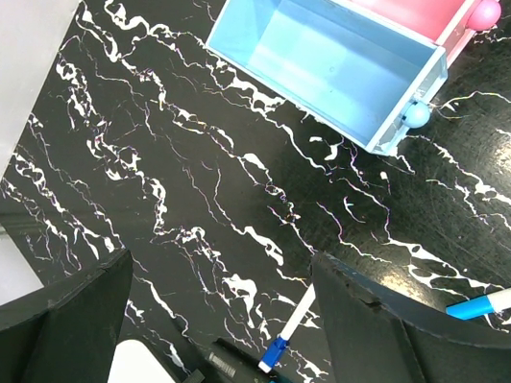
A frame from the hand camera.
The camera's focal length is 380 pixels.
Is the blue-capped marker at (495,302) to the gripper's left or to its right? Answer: Right.
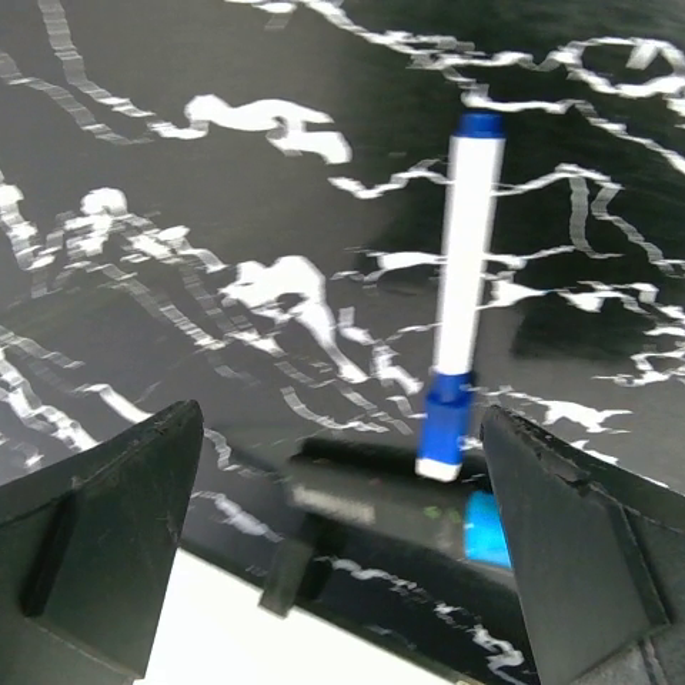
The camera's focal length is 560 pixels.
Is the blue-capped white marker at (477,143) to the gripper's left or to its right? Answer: Right.
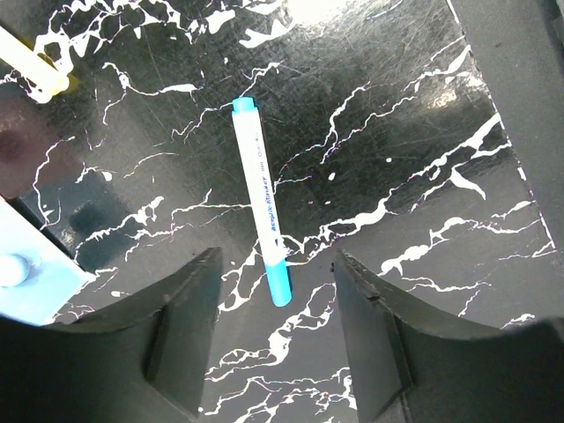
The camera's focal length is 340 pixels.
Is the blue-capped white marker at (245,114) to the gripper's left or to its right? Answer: Left.
